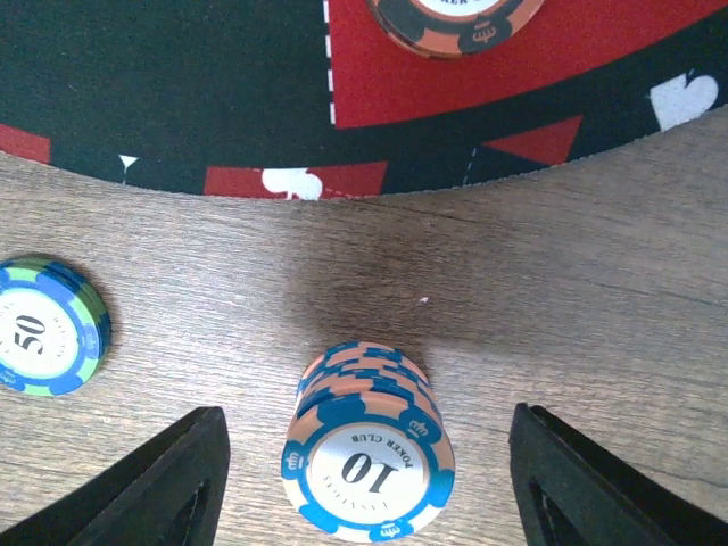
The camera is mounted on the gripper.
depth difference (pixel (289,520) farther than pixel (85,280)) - 0.022 metres.
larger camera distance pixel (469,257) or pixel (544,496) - Pixel (469,257).
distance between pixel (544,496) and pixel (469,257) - 0.060 metres.
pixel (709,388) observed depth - 0.129 metres.
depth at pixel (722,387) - 0.128 metres.
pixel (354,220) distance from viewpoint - 0.119 metres.
